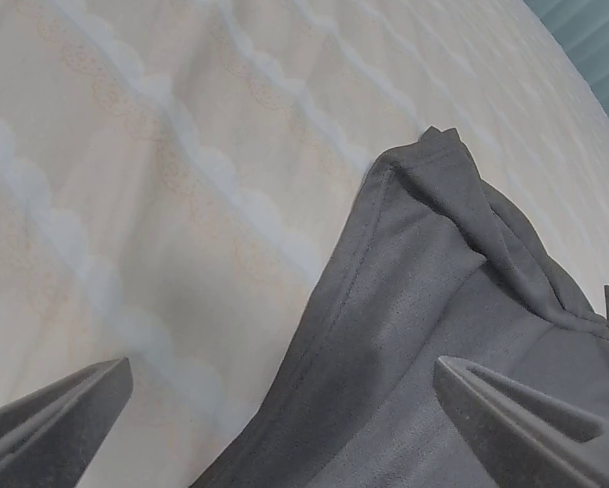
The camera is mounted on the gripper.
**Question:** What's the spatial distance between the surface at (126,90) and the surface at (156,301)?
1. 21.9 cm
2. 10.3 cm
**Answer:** 2

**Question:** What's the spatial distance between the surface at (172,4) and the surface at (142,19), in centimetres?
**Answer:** 2.5 cm

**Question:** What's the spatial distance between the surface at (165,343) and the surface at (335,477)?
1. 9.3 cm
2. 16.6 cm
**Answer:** 1

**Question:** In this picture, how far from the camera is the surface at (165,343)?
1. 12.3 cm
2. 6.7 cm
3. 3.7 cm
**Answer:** 1

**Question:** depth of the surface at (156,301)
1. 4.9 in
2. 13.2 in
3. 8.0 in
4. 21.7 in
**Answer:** 1

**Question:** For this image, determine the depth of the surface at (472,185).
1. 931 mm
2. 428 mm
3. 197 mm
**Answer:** 3

